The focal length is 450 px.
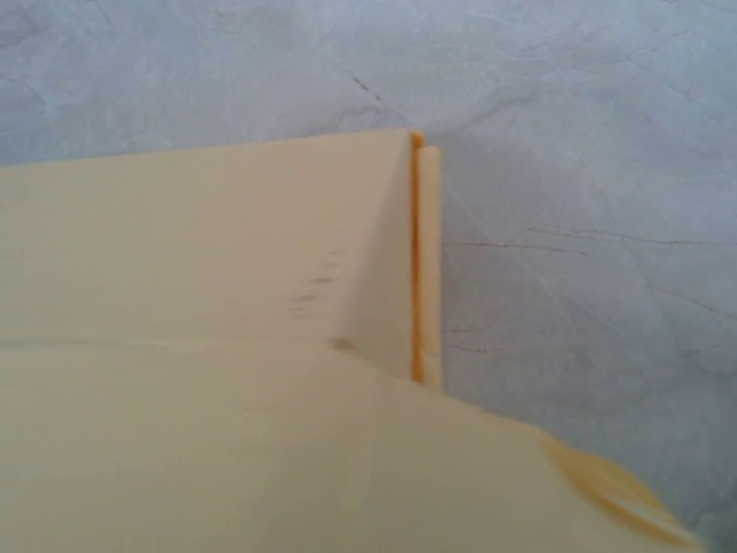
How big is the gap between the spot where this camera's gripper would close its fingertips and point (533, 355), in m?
0.070

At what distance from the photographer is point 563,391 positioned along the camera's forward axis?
5.26 inches

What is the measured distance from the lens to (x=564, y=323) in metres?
0.141

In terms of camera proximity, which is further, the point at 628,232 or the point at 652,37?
the point at 652,37

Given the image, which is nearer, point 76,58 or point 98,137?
point 98,137

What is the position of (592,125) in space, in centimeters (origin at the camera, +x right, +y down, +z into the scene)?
(8.3, -5.6, 16.3)

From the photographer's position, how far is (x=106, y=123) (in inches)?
8.26

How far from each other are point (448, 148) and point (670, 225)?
0.079m

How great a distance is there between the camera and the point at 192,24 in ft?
0.733

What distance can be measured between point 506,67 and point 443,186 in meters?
0.059

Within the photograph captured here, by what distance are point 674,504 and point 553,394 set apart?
1.54 inches

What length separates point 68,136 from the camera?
0.212m

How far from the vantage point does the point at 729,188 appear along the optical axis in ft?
0.479

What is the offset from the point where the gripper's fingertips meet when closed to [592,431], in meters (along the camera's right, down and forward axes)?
(0.064, 0.009, 0.036)

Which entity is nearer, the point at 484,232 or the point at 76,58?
the point at 484,232

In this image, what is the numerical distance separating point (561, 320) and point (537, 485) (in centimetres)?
8.6

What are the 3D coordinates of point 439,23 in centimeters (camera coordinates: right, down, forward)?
(3.3, -11.0, 19.4)

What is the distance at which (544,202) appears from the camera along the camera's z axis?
0.156 meters

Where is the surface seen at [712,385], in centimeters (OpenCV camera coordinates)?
(9.9, 3.0, 12.7)

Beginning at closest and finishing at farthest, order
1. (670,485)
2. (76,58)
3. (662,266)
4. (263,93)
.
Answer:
(670,485) → (662,266) → (263,93) → (76,58)

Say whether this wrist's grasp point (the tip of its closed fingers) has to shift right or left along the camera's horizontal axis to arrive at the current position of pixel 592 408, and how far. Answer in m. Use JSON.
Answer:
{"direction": "right", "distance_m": 0.065}

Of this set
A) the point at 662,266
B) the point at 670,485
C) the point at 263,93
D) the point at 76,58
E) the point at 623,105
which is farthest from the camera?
the point at 76,58

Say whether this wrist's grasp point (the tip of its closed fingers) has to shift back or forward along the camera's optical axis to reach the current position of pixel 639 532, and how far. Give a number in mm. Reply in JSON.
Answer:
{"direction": "back", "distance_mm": 38}

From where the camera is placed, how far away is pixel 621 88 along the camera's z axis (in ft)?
0.546

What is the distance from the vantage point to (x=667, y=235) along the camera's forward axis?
144 mm

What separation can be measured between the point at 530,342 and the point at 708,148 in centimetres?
9.2

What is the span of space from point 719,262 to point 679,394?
1.74 inches
